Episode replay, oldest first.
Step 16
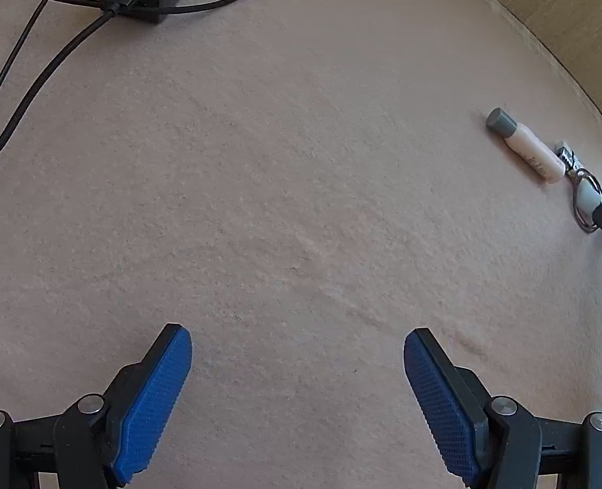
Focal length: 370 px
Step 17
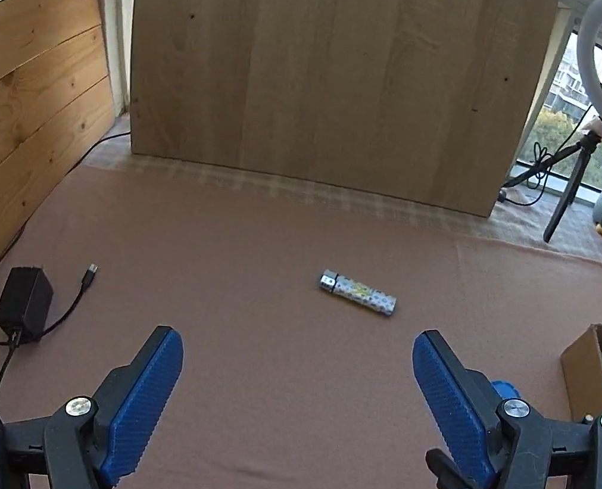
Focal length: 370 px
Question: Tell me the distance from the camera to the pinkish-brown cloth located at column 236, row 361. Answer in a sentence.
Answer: The range from the camera to the pinkish-brown cloth located at column 236, row 361 is 30.8 centimetres.

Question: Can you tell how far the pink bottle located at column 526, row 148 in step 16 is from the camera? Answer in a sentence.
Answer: The pink bottle located at column 526, row 148 in step 16 sits 20.7 centimetres from the camera.

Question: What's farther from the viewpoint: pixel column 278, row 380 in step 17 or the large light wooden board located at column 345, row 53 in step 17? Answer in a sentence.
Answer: Looking at pixel column 278, row 380 in step 17 and the large light wooden board located at column 345, row 53 in step 17, the one further back is the large light wooden board located at column 345, row 53 in step 17.

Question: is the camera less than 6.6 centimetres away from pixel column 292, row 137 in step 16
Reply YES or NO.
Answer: NO

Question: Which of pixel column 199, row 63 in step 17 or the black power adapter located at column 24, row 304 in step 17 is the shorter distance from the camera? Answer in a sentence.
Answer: Of pixel column 199, row 63 in step 17 and the black power adapter located at column 24, row 304 in step 17, the lower depth value goes to the black power adapter located at column 24, row 304 in step 17.

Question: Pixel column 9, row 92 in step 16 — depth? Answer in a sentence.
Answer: The distance from the camera to pixel column 9, row 92 in step 16 is 12.0 centimetres.

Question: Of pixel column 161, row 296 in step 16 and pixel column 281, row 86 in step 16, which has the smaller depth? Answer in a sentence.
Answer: Comparing how far pixel column 161, row 296 in step 16 and pixel column 281, row 86 in step 16 are from the camera, the nearer is pixel column 161, row 296 in step 16.

